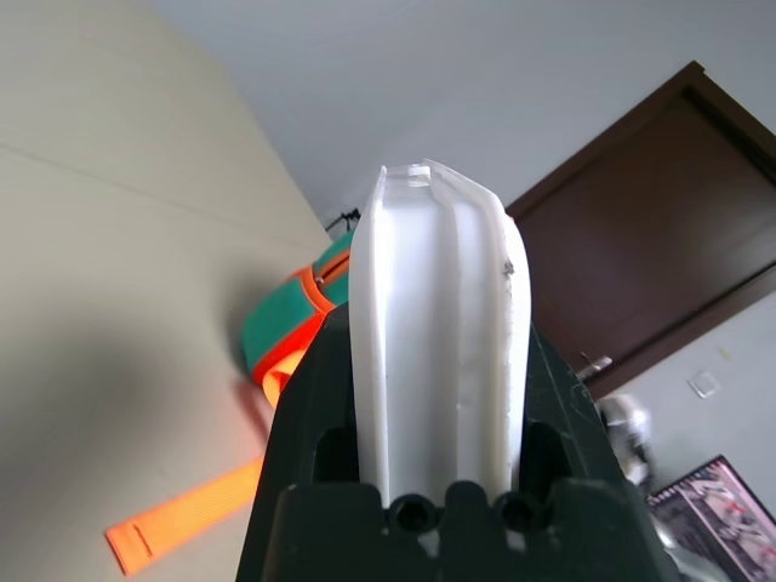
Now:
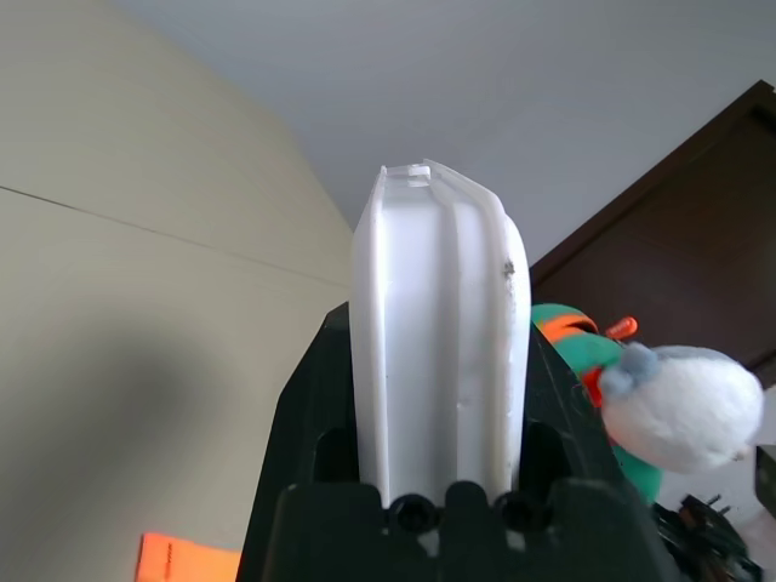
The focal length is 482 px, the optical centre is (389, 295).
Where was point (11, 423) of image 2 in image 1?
out of view
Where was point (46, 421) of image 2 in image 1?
out of view
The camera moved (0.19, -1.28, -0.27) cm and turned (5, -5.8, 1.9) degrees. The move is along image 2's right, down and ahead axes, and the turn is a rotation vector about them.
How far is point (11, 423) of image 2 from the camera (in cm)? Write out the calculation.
In image 1: out of view, so can't triangulate
Estimated depth ≈ 25.2 cm
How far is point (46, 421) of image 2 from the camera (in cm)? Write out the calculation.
In image 1: out of view, so can't triangulate
Estimated depth ≈ 26.7 cm
